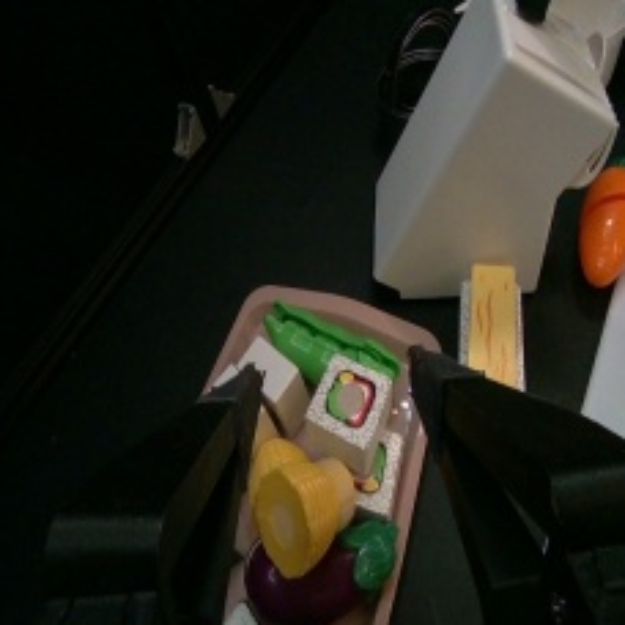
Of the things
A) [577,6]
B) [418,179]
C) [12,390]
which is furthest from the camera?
[12,390]

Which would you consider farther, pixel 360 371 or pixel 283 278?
pixel 283 278

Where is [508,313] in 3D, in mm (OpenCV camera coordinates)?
(90, 1, 194)

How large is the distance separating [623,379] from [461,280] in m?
0.079

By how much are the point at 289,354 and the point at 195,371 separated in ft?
0.233

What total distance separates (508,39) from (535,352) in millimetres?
112

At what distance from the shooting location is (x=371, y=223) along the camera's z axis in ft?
0.874

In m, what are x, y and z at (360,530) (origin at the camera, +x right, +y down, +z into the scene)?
(0.020, 0.068, 0.178)

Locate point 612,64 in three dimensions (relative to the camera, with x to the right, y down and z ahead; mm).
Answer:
(176, -109, 242)

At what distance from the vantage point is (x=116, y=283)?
299mm

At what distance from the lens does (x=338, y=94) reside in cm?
32.6

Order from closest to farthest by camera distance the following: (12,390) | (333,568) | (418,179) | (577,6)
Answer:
1. (333,568)
2. (418,179)
3. (577,6)
4. (12,390)

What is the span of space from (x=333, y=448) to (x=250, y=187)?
17.3 cm

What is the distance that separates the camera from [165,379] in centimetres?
26.1

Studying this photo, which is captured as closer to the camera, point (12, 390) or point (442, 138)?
point (442, 138)

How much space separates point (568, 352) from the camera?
20.3cm

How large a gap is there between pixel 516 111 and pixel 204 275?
199 millimetres

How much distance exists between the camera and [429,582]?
18.1 cm

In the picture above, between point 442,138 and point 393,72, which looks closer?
point 442,138

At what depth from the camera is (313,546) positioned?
6.13 inches

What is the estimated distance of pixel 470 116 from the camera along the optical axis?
164 millimetres

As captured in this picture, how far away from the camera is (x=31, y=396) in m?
0.279

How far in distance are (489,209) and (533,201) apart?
18mm
